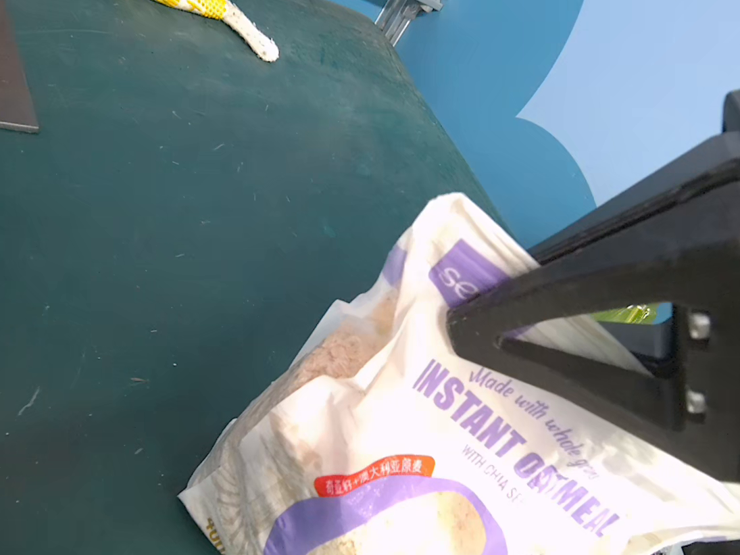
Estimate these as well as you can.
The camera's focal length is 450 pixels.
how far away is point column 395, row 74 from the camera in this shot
Approximately 24.9 inches

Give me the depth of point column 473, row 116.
Approximately 26.5 inches

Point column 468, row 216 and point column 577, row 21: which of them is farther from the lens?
Point column 577, row 21

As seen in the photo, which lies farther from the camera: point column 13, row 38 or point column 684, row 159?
Point column 13, row 38

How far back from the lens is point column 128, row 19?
Approximately 15.0 inches

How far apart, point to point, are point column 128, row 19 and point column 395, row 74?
Approximately 13.5 inches

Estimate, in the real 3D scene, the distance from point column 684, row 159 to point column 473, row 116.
Approximately 23.7 inches

